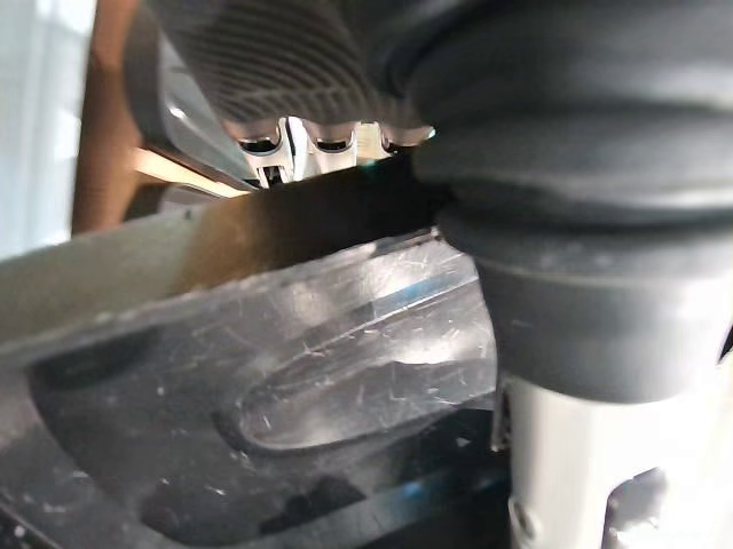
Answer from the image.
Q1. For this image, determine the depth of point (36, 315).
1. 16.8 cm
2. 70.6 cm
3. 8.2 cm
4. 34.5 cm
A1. 3

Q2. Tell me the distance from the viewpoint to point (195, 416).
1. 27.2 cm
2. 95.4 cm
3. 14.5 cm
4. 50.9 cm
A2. 3

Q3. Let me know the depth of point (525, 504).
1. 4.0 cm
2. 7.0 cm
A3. 2

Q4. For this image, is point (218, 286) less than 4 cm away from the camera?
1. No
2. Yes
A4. 1

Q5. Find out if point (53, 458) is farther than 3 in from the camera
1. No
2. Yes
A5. 2

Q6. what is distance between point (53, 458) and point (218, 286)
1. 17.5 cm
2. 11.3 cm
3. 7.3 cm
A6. 2

